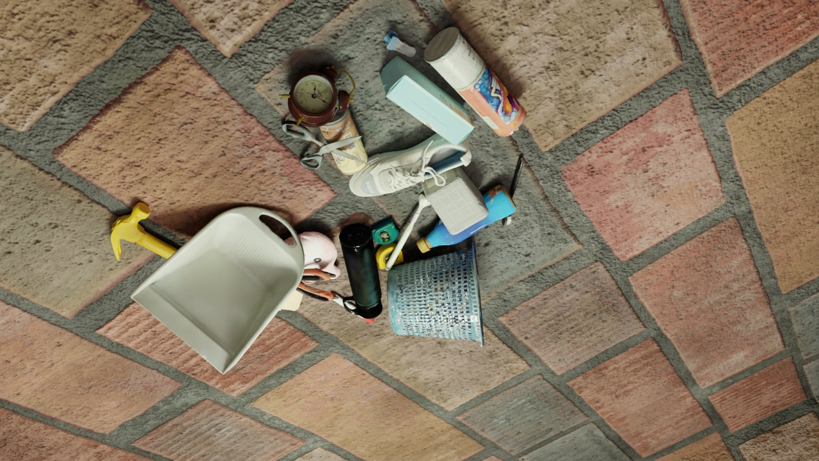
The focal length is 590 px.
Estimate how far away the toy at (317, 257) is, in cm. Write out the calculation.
Opposite edges: (313, 231), (313, 282)
Actual size parallel to the image plane ≈ 10.7 cm
Size in pixels = 282 − 231 = 51 px
Distance = focal length × actual size ÷ size in pixels = 590 × 10.7 ÷ 51 = 123.8 cm
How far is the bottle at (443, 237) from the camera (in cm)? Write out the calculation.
Opposite edges: (418, 247), (509, 196)
Actual size parallel to the image plane ≈ 21.9 cm
Size in pixels = √((509 − 418)² + (247 − 196)²) = 104 px
Distance = focal length × actual size ÷ size in pixels = 590 × 21.9 ÷ 104 = 124.2 cm
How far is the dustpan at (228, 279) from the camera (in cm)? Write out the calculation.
Opposite edges: (281, 216), (178, 338)
Actual size parallel to the image plane ≈ 29.5 cm
Size in pixels = √((281 − 178)² + (338 − 216)²) = 160 px
Distance = focal length × actual size ÷ size in pixels = 590 × 29.5 ÷ 160 = 108.8 cm
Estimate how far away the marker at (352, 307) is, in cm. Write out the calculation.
Opposite edges: (331, 292), (374, 320)
Actual size parallel to the image plane ≈ 12.2 cm
Size in pixels = √((374 − 331)² + (320 − 292)²) = 51 px
Distance = focal length × actual size ÷ size in pixels = 590 × 12.2 ÷ 51 = 141.1 cm
